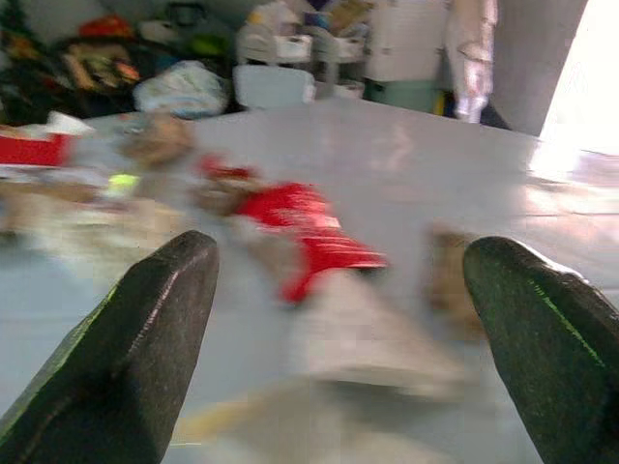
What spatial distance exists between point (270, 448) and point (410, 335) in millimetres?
98

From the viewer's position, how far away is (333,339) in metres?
0.224

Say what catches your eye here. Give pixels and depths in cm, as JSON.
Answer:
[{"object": "red wrapper", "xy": [305, 227], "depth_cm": 30.3}]

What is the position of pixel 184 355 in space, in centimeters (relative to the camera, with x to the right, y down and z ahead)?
(-2.5, 2.6, 7.7)

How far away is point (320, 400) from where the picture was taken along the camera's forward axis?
198mm

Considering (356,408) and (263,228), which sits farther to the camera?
(263,228)

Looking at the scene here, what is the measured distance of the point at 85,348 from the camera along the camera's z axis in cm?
6.0

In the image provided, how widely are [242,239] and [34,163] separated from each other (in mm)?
277

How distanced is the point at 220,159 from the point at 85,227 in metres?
0.132

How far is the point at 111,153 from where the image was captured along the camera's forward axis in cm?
48.7

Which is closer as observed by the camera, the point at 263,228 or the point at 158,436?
the point at 158,436

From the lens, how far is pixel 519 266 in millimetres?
81

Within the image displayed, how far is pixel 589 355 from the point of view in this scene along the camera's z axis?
6.1 cm

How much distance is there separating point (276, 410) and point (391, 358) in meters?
0.064

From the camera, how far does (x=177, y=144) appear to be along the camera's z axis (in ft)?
1.516

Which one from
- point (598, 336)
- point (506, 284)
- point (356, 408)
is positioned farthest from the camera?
point (356, 408)

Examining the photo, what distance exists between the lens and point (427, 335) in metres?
0.242

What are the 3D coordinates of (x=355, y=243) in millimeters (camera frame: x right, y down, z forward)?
(36, 15, 307)
